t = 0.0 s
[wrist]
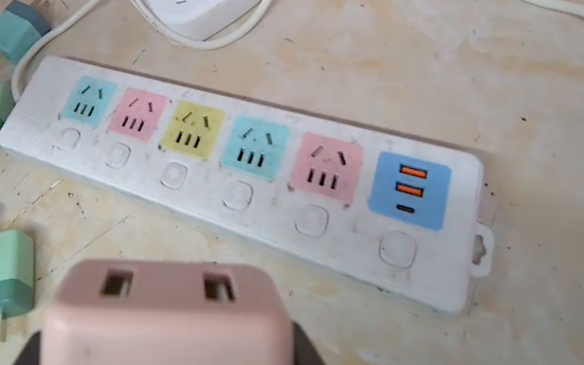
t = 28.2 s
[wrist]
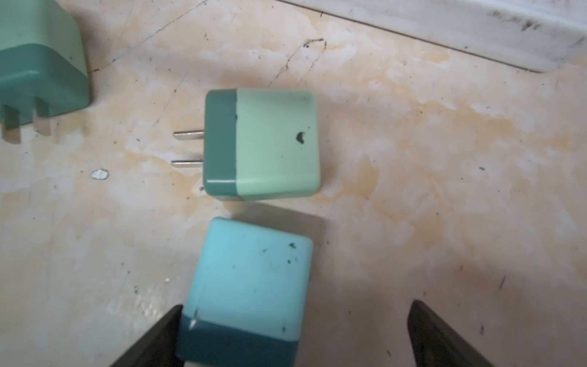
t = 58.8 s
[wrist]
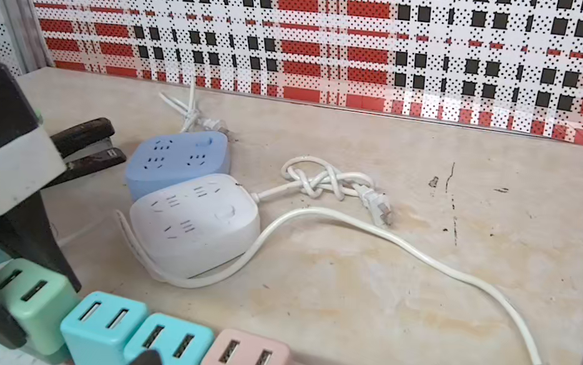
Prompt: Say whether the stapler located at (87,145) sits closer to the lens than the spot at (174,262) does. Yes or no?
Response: no

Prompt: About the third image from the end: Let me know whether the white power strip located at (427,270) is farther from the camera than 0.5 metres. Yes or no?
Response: no

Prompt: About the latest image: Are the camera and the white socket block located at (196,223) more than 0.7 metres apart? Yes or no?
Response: no

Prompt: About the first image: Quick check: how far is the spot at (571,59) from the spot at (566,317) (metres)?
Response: The 3D distance between the spot at (571,59) and the spot at (566,317) comes to 0.144 metres.

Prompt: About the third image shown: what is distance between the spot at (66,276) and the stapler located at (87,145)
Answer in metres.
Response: The direct distance between the spot at (66,276) and the stapler located at (87,145) works out to 0.280 metres.

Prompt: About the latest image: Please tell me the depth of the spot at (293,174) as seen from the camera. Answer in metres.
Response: The scene depth at the spot at (293,174) is 0.458 metres.

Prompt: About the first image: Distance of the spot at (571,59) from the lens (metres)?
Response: From the lens, the spot at (571,59) is about 0.341 metres away.

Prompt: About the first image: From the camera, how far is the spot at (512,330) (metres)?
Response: By my estimate, the spot at (512,330) is 0.287 metres from the camera.

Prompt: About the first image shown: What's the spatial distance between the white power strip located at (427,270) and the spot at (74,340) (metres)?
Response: The spot at (74,340) lies at a distance from the white power strip located at (427,270) of about 0.215 metres.

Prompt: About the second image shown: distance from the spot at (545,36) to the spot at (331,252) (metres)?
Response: distance from the spot at (545,36) to the spot at (331,252) is roughly 0.134 metres

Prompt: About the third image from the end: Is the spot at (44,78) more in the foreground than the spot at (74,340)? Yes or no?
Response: no

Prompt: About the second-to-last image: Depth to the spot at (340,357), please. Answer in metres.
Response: Along the camera's viewing axis, the spot at (340,357) is 0.104 metres out.

